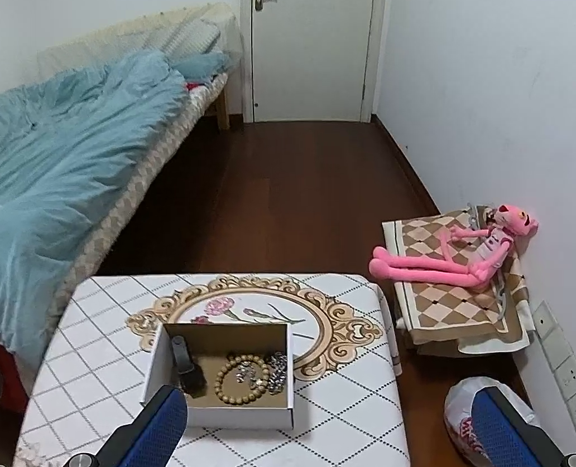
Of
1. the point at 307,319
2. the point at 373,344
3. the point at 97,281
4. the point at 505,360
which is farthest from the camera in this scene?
the point at 505,360

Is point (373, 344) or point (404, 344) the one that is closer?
point (373, 344)

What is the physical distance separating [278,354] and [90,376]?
0.303 metres

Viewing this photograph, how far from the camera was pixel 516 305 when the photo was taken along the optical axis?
76.9 centimetres

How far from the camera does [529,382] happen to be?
2.314 ft

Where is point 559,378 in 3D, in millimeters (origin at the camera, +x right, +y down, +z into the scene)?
(659, 329, 588)

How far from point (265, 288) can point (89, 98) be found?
1657 mm

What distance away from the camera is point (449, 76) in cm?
121.4

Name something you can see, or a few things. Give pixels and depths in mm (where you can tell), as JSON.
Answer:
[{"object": "plastic bag", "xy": [465, 425]}, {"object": "silvery chain", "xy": [278, 372]}, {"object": "wooden bead bracelet", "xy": [242, 379]}, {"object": "white cardboard box", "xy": [242, 418], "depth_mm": 353}, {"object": "pink plush toy", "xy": [449, 258], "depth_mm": 943}, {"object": "white door", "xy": [315, 18], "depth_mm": 2005}]

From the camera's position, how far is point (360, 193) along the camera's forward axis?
1672 millimetres

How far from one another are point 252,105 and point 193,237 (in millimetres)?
1398

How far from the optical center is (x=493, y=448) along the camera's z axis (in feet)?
0.244

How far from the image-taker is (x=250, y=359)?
458 millimetres

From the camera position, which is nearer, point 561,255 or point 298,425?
point 298,425

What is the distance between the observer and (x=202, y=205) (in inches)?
63.28

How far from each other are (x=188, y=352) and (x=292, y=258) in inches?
34.78

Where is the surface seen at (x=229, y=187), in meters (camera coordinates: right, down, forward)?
(-0.300, -0.238, 1.736)

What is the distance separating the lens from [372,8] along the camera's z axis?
193.4 cm
